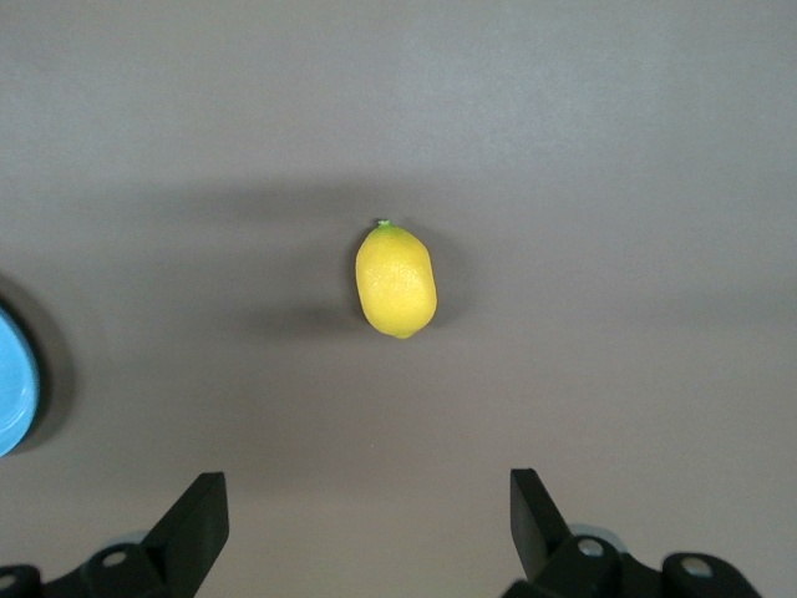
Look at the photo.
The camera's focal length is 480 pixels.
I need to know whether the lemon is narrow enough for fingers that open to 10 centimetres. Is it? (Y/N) Y
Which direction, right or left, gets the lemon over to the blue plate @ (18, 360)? Left
